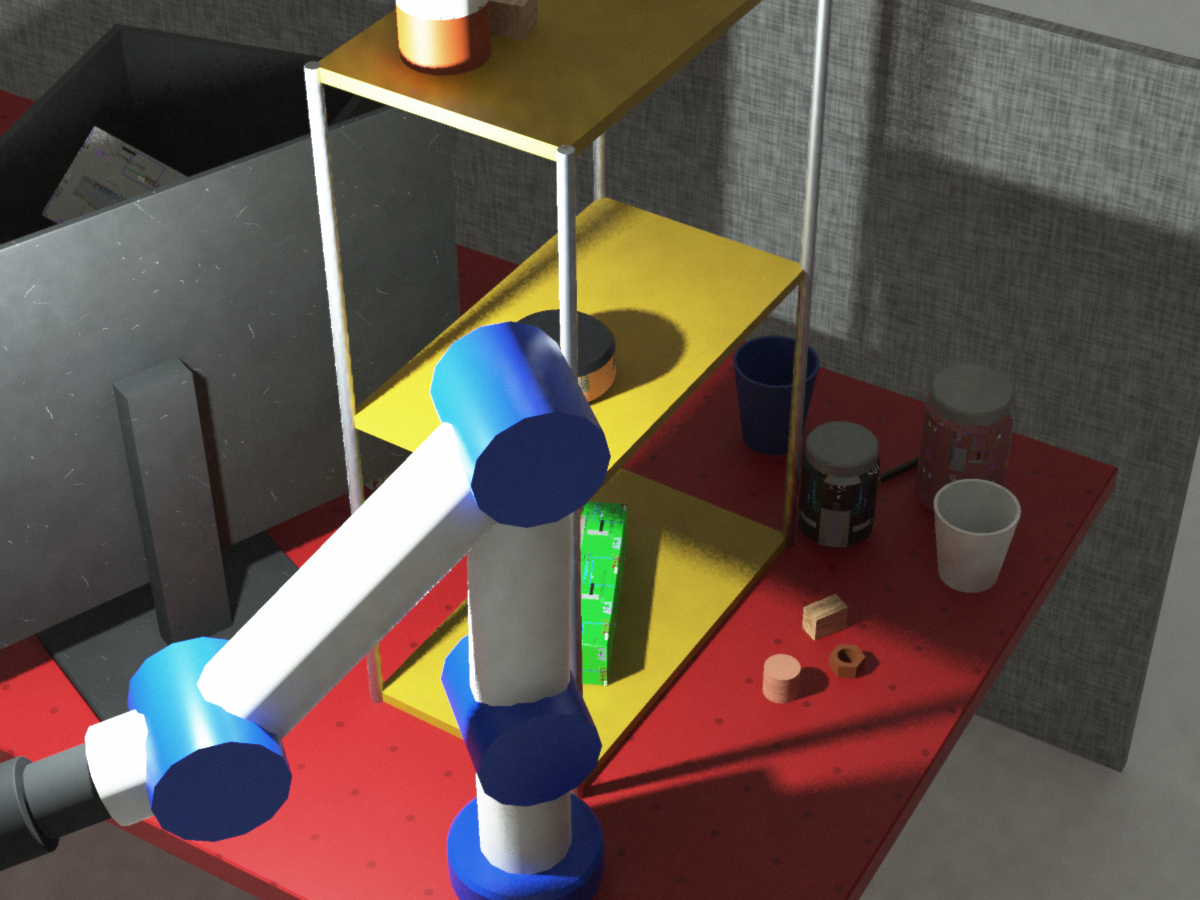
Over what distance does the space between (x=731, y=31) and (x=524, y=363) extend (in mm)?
1041

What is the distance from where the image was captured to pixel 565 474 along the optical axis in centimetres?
132.6

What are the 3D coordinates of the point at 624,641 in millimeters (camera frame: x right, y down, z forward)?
(21, 161, 1800)

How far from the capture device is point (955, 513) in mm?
1870

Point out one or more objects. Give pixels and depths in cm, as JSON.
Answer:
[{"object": "cube", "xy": [513, 18], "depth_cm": 140.6}, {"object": "nut", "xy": [849, 655], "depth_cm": 179.3}]

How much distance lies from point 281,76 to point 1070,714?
3.949ft

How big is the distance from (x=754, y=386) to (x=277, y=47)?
0.986 metres

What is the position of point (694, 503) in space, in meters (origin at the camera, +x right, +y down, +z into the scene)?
(0.085, 0.048, 1.936)

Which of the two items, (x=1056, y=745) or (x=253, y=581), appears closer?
(x=253, y=581)

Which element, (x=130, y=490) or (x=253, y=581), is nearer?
(x=130, y=490)

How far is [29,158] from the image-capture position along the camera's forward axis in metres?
2.068

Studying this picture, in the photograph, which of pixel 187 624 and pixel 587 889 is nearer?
pixel 587 889

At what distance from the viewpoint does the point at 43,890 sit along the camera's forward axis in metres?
2.464

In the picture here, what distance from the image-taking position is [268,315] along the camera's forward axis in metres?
1.698

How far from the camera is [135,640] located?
180.5 centimetres

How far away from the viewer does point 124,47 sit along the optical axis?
2.201 m

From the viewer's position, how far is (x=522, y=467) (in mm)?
1312

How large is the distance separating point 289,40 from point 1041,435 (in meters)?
1.028
